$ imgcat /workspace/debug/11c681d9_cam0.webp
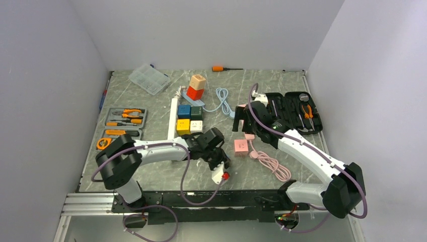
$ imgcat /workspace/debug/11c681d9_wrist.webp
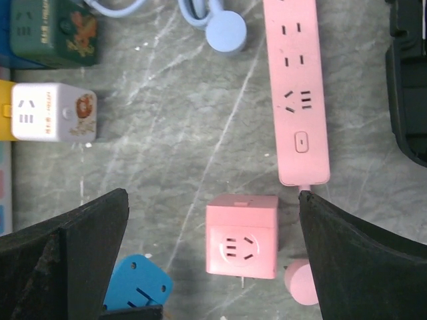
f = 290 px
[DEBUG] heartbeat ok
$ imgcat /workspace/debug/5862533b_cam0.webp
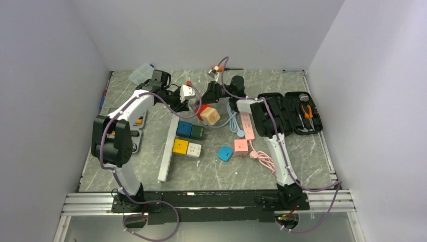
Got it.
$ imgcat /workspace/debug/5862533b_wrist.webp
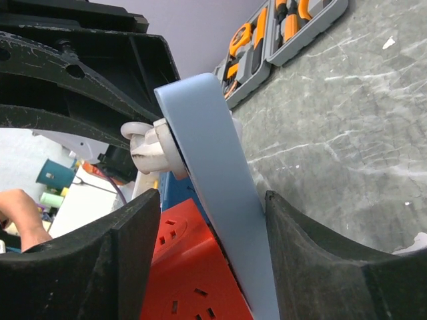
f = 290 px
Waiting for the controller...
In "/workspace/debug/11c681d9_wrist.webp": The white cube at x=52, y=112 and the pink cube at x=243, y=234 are 20.8 centimetres apart.
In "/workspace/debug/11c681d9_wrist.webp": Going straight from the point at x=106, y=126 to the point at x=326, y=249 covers 28.5 centimetres.
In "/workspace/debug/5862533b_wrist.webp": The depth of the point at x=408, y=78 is 21.5 centimetres.
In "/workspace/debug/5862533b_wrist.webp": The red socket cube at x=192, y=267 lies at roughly 13.4 centimetres from the camera.
